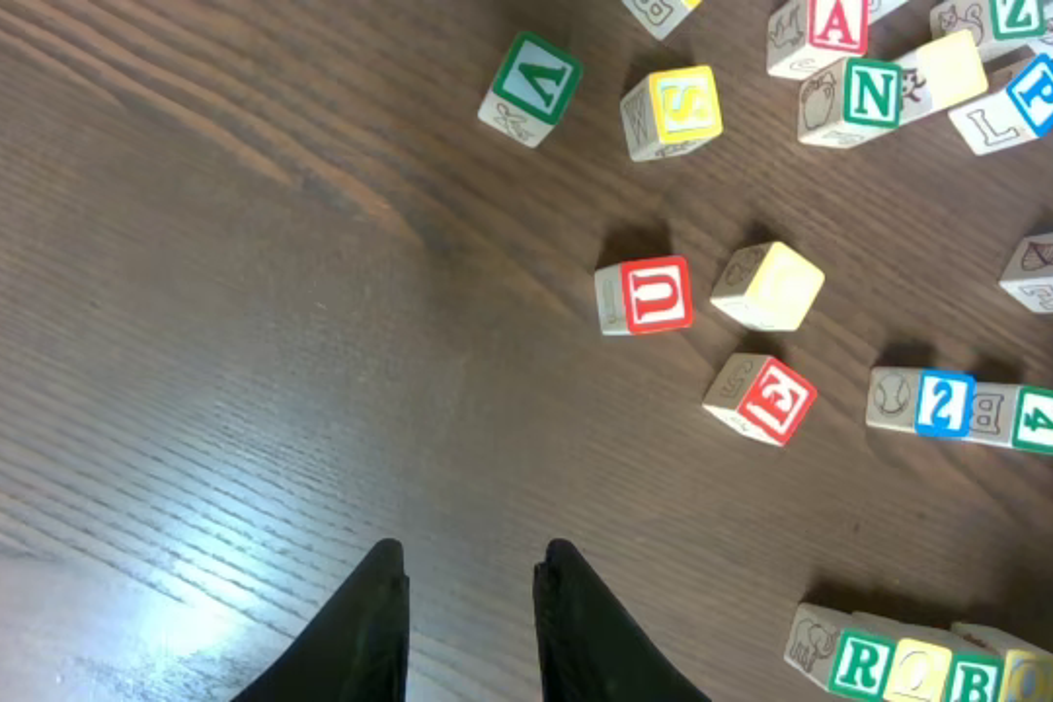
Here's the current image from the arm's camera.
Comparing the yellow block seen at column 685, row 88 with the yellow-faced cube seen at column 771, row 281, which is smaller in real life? yellow block
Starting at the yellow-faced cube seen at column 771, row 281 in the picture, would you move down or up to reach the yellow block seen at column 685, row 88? up
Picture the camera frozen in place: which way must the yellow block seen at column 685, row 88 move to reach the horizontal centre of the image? left
